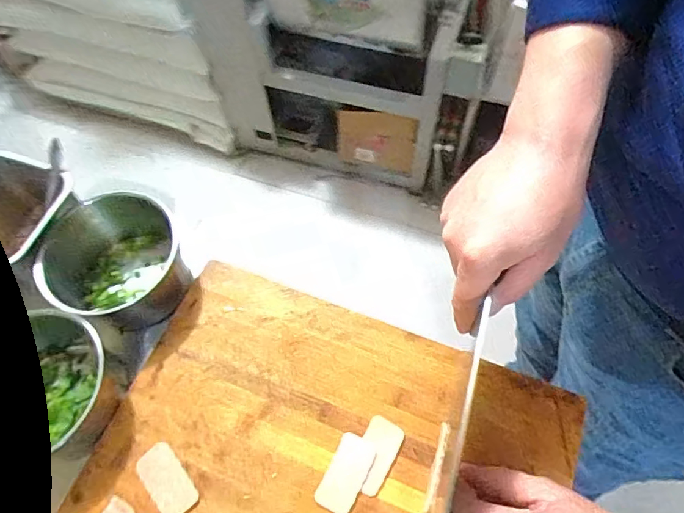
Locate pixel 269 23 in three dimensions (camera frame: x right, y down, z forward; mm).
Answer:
(-176, -568, 1170)

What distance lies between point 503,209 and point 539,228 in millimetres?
26

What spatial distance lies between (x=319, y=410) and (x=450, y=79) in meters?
0.93

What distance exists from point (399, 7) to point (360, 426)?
0.95m

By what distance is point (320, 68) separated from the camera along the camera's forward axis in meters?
1.26

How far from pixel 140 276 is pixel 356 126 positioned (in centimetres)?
97.9

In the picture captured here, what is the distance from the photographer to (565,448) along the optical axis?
1.385ft

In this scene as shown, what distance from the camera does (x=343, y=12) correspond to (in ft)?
3.47

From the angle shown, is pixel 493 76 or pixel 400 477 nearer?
pixel 400 477

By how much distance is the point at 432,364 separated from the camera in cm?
45.9

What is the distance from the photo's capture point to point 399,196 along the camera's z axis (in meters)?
1.57

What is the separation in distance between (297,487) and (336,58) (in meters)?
1.08

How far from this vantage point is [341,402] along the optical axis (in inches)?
17.60

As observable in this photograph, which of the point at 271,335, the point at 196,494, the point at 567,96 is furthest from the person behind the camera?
the point at 271,335

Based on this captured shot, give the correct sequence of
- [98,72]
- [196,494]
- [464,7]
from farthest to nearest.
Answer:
[98,72] > [464,7] > [196,494]

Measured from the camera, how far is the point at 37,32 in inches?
54.93

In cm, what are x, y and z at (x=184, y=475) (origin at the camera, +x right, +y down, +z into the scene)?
(-13.8, 19.2, 42.0)

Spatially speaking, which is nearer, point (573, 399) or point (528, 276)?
point (528, 276)

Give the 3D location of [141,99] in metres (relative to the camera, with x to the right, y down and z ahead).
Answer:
(-0.638, -0.502, 1.531)

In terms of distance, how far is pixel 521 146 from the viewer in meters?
0.33

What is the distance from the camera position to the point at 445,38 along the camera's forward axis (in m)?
1.15

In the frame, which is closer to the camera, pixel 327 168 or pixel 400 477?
pixel 400 477

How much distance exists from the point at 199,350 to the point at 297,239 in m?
1.32
